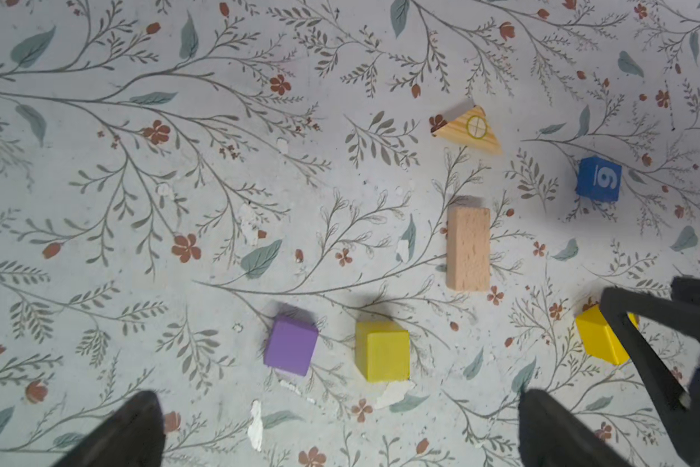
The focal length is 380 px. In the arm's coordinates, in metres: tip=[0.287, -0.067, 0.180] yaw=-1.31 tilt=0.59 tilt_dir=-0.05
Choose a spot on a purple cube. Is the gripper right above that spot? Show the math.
Purple cube: at (292, 343)
Going straight down, the gripper lands at: (290, 298)
Gap right in the picture ≈ 0.001 m
Gap up in the picture ≈ -0.025 m
Picture right, in the arm's axes = (cos(yaw), sin(yaw)) = (cos(-1.31), sin(-1.31)) = (0.258, -0.966)
Picture up, in the arm's axes = (-sin(yaw), cos(yaw)) = (0.966, 0.258)
Move = gap right · picture right + gap up · picture up = 0.001 · (0.258, -0.966) + (-0.025) · (0.966, 0.258) = (-0.024, -0.007) m
Goal = tip + move = (0.287, -0.067) + (-0.024, -0.007) = (0.263, -0.074) m
Distance to move = √((-0.024)² + (-0.007)²) = 0.025 m
Lined up (within 0.02 m)? 0.025 ≥ 0.02, so no
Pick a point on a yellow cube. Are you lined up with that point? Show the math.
Yellow cube: at (382, 338)
Going straight down, the gripper lands at: (290, 298)
Gap right in the picture ≈ 0.058 m
Gap up in the picture ≈ -0.022 m
Picture right, in the arm's axes = (cos(yaw), sin(yaw)) = (cos(-1.31), sin(-1.31)) = (0.258, -0.966)
Picture up, in the arm's axes = (-sin(yaw), cos(yaw)) = (0.966, 0.258)
Move = gap right · picture right + gap up · picture up = 0.058 · (0.258, -0.966) + (-0.022) · (0.966, 0.258) = (-0.006, -0.062) m
Goal = tip + move = (0.287, -0.067) + (-0.006, -0.062) = (0.281, -0.129) m
Distance to move = √((-0.006)² + (-0.062)²) = 0.062 m
Lined up (within 0.02 m)? 0.062 ≥ 0.02, so no
